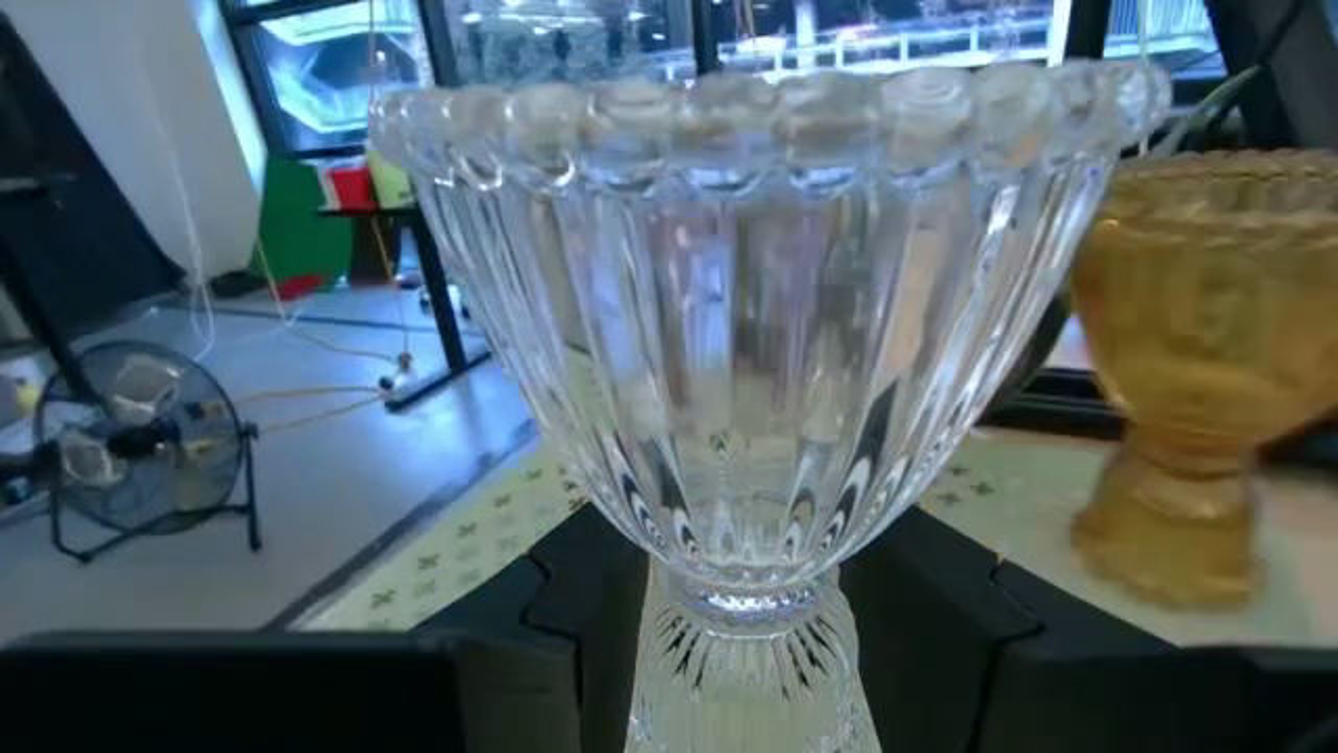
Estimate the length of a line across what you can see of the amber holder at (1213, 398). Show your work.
Real size ≈ 10.0 cm
Edge pixels: (1204, 155), (1204, 607)
Size in pixels = 607 - 155 = 452 px
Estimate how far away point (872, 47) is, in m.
2.652
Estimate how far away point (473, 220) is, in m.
0.061
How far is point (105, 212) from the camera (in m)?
3.463
